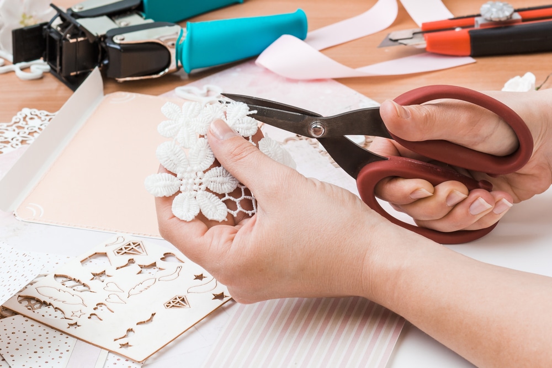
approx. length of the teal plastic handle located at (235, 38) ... 11.8 centimeters.
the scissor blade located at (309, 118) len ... 9.8 centimeters.
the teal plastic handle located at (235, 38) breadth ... 3.5 centimeters.
